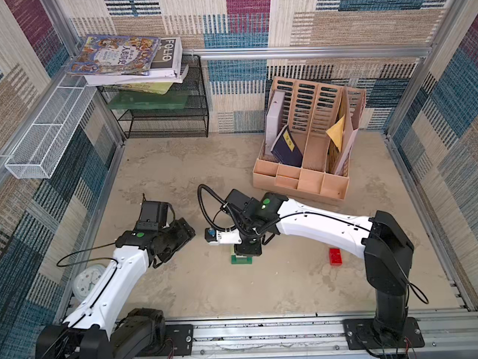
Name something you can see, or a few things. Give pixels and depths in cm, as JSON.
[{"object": "white book in organizer", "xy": [274, 115], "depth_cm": 99.2}, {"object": "black wire shelf rack", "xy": [181, 108], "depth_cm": 95.2}, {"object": "pale pink folder in organizer", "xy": [341, 168], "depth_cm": 95.2}, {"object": "pink desk file organizer", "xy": [311, 129], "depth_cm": 118.0}, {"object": "yellow envelope", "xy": [335, 133], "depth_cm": 88.0}, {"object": "dark purple book", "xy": [285, 148], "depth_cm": 104.3}]
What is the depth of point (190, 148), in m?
1.19
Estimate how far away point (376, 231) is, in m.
0.53
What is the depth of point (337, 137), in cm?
87.7
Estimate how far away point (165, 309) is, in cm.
80.2
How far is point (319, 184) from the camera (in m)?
0.99
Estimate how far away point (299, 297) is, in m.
0.82
